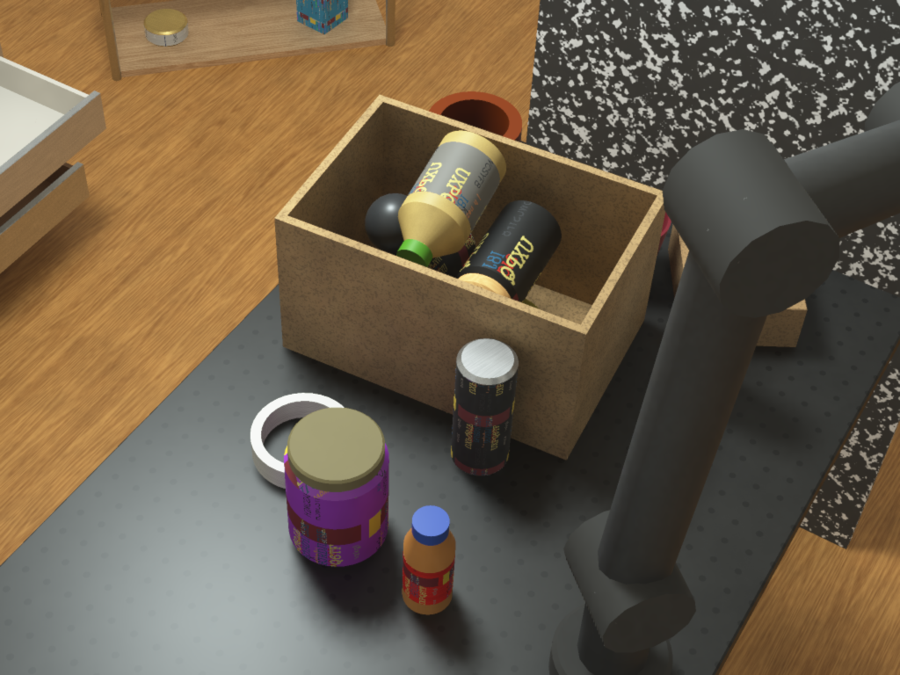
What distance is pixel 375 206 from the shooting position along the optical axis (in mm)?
1390

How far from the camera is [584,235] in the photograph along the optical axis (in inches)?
56.62

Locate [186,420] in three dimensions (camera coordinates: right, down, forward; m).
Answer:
(-0.244, 0.077, 1.382)

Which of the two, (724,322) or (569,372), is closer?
(724,322)

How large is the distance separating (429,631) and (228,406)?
0.999 feet

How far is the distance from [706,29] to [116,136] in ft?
4.47

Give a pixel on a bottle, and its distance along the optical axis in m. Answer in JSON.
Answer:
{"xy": [449, 197], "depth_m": 1.332}

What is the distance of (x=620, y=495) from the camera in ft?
3.40

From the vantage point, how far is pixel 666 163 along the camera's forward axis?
1897 mm

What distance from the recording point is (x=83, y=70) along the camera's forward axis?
2.88m

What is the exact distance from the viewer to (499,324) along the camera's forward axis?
50.52 inches

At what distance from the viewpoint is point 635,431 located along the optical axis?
99.8 centimetres

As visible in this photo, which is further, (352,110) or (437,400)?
(352,110)

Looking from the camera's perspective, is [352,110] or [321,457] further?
[352,110]

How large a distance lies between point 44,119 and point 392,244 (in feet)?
3.78

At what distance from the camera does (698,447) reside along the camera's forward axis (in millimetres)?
966

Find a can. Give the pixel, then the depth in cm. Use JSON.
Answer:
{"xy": [483, 406], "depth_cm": 127.4}

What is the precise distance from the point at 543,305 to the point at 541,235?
13.9 cm

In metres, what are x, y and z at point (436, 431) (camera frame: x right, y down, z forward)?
(-0.013, 0.088, 1.384)
